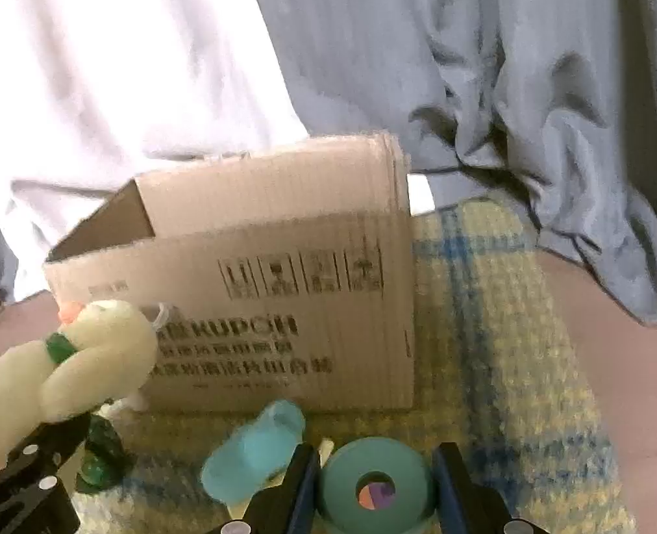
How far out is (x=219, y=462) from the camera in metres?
0.188

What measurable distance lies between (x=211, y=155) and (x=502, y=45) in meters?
0.351

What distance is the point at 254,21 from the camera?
425 mm

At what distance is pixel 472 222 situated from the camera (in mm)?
470

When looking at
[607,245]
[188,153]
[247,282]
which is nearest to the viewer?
[247,282]

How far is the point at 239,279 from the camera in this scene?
20.3cm

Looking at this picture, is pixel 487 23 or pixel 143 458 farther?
pixel 487 23

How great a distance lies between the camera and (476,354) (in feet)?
0.958

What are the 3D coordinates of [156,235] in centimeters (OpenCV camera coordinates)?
(-16.5, -3.6, 36.2)

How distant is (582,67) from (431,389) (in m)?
0.347

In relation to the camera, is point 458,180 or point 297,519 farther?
point 458,180

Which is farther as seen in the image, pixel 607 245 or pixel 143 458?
pixel 607 245

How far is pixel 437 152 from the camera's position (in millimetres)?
462

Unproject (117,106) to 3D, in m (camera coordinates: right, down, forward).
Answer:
(-0.265, -0.214, 0.428)

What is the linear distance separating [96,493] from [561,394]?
357 mm

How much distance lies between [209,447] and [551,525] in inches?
9.23

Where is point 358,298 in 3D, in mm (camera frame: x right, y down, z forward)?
(15, 16, 203)

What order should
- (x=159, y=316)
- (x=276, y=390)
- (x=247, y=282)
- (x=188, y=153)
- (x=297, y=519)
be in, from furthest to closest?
(x=188, y=153) > (x=276, y=390) > (x=159, y=316) > (x=247, y=282) > (x=297, y=519)

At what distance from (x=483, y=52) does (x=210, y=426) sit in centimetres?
46.4

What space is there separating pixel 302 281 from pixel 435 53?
1.049ft

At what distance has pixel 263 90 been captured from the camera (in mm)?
476

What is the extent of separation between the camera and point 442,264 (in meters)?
0.401

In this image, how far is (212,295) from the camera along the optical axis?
0.211 meters
